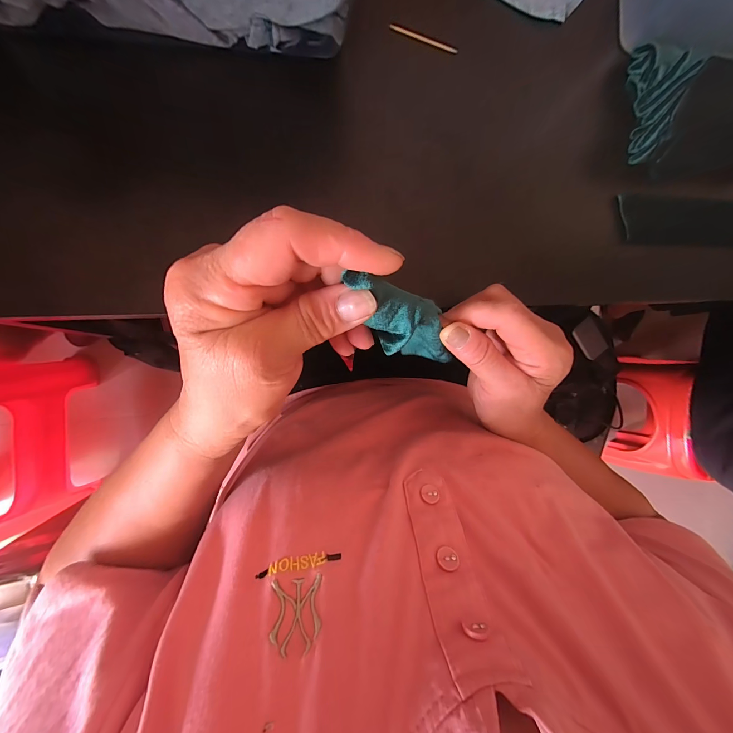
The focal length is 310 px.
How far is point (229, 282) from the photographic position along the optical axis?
0.398 feet

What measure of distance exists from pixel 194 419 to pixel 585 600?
0.732 feet

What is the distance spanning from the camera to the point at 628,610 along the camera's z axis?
15.9 centimetres

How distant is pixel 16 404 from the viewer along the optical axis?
68.0cm

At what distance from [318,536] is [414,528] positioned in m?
0.06

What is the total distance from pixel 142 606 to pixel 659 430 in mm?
1034

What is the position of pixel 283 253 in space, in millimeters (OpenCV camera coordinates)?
(-31, -43, 118)

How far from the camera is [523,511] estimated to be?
202 mm

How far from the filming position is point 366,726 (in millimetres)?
121

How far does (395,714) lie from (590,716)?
0.08 meters

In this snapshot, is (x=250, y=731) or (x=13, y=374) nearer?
(x=250, y=731)

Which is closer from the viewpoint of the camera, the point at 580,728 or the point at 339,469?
the point at 580,728

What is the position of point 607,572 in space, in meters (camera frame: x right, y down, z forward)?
(0.134, 0.115, 0.175)

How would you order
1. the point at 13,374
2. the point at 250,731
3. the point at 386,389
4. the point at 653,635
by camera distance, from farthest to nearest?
the point at 13,374 > the point at 386,389 > the point at 653,635 > the point at 250,731

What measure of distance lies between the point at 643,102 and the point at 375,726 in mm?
490

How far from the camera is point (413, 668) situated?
135 mm

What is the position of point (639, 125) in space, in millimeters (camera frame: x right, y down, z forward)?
(257, -227, 295)

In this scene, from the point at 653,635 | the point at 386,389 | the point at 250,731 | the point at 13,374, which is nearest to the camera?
the point at 250,731

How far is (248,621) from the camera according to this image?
0.15m

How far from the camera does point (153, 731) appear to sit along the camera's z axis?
0.12 metres

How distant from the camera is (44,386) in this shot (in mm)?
726

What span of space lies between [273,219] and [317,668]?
185 mm
